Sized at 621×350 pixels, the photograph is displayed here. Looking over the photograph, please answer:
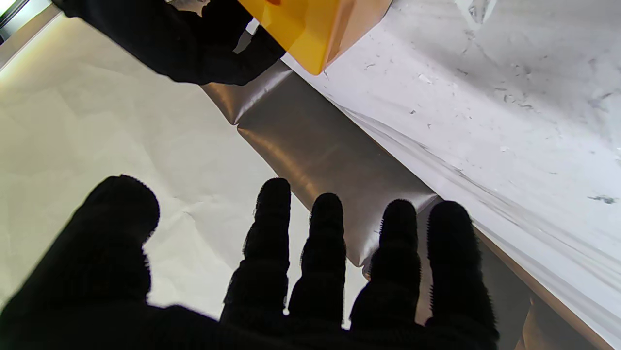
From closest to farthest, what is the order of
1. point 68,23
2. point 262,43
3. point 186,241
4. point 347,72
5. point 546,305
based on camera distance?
point 262,43 < point 347,72 < point 546,305 < point 186,241 < point 68,23

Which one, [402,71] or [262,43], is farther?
[402,71]

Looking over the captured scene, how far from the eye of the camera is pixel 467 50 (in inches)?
6.91

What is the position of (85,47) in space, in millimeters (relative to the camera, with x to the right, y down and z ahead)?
(-603, -357, 708)

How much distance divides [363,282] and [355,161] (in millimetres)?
219

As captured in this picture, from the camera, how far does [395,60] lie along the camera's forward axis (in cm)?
25.2

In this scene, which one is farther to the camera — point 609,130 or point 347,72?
point 347,72

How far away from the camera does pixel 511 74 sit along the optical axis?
0.164m

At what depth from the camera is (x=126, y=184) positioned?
2.84 inches

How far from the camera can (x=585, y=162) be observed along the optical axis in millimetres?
169

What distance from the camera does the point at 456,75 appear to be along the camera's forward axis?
0.664ft

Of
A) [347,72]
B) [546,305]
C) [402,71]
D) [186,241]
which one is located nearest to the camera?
[402,71]

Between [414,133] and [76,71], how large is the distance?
855 millimetres

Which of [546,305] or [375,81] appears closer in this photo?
[375,81]

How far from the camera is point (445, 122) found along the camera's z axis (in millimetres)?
266

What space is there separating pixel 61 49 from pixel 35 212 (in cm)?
45.2

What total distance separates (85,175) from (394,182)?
0.684 m

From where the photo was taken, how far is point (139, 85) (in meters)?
0.648

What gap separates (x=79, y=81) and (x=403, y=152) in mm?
817

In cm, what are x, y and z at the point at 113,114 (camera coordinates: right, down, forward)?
(-47.1, -15.7, 63.7)

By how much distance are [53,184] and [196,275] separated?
16.87 inches

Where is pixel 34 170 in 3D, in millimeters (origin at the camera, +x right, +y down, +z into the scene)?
(-662, -20, 630)

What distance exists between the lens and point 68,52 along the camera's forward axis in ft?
2.333
